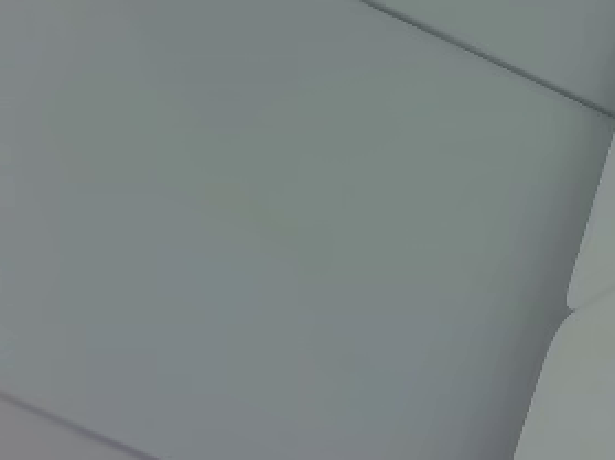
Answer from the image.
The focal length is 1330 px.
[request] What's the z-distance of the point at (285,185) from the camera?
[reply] 1034 mm
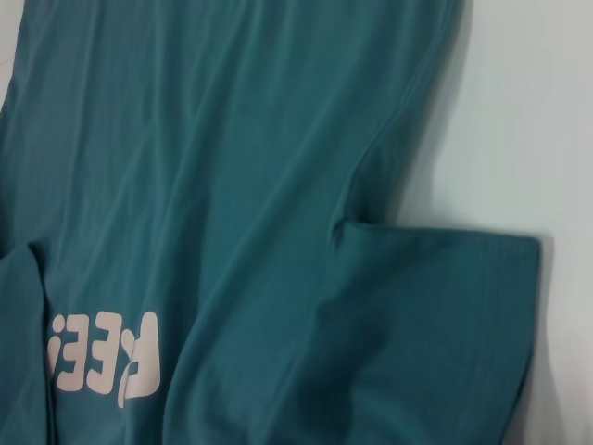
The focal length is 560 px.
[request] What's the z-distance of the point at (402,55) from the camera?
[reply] 268 mm
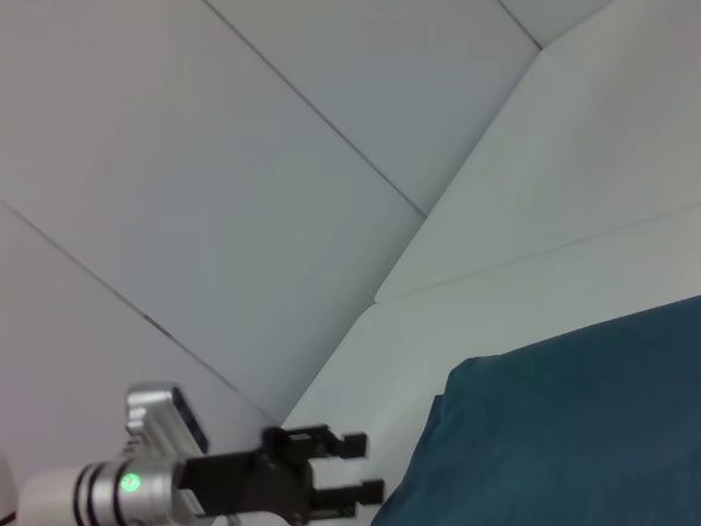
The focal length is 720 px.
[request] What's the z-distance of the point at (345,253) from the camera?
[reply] 1104 mm
